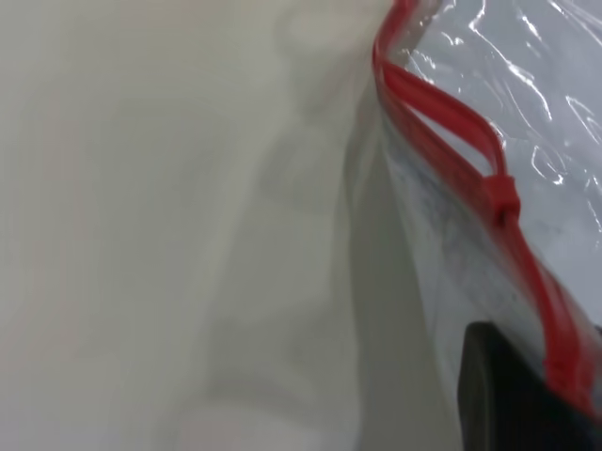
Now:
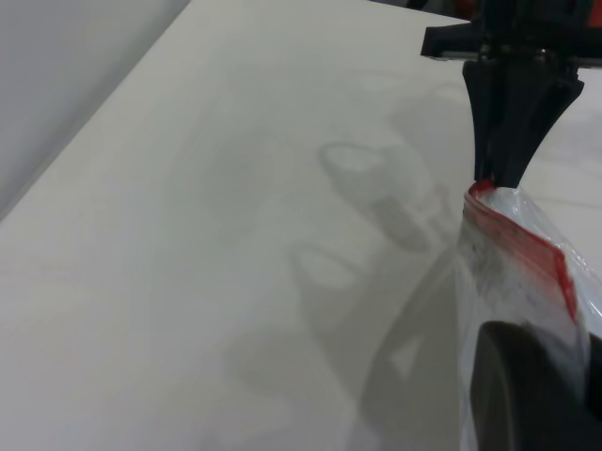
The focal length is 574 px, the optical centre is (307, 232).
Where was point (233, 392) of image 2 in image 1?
[217, 205]
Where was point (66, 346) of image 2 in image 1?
[4, 164]
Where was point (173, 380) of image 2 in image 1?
[141, 196]
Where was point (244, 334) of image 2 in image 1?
[225, 135]
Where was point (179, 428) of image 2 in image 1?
[153, 252]
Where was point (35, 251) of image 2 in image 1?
out of view
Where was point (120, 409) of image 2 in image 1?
[80, 234]
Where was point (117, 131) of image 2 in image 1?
out of view
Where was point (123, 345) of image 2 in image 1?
[75, 159]
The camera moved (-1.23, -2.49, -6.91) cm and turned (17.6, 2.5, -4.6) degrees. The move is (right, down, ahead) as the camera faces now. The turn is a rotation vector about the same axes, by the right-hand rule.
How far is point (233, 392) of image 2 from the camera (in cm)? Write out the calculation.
Same point in image 1: (217, 205)
Lens distortion: small
With the camera's turn undone = (217, 205) rotated by (-17.6, -2.5, 4.6) degrees = (183, 376)
Parallax in x = 183 − 233 = -50 px
Pixels from centre = 183 − 307 = -124 px
Depth = (focal length × move right − pixels from centre × move ahead) / parallax = (574 × (-1.23) − (-124) × (-6.91)) / (-50) = (-706.02 − 856.84) / (-50) = -1562.86 / (-50) = 31.3 cm
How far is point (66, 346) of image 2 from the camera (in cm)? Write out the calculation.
Same point in image 1: (4, 164)
Lens distortion: small
With the camera's turn undone = (4, 164) rotated by (-17.6, -2.5, 4.6) degrees = (-31, 316)
Parallax in x = -31 − 66 = -97 px
Pixels from centre = -31 − 307 = -338 px
Depth = (focal length × move right − pixels from centre × move ahead) / parallax = (574 × (-1.23) − (-338) × (-6.91)) / (-97) = (-706.02 − 2335.58) / (-97) = -3041.6 / (-97) = 31.4 cm
